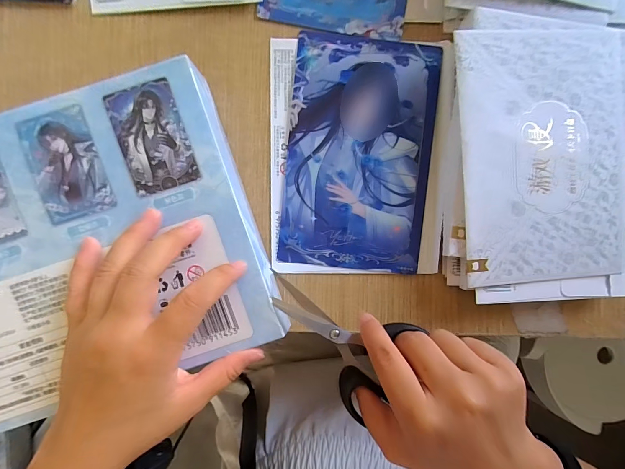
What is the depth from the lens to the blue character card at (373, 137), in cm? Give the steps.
Edges: (359, 37), (359, 274)
Real span across the view ≈ 18.1 cm
Apparent span = 274 - 37 = 237 px
Focal length ≈ 320 px
Distance = focal length × real span / apparent span = 320 × 18.1 / 237 = 24.4 cm
